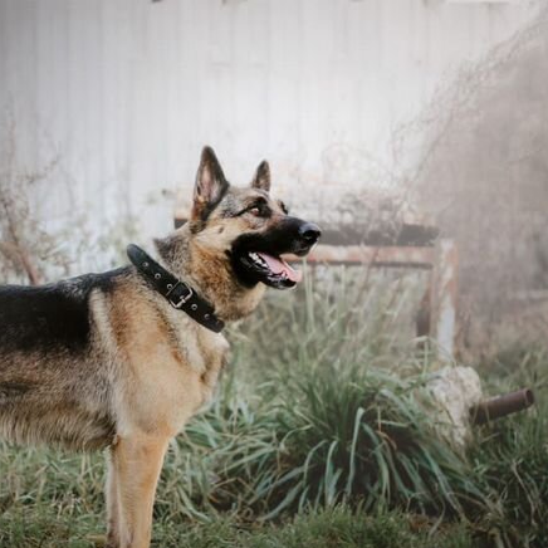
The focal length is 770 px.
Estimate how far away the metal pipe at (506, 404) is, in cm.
404.7
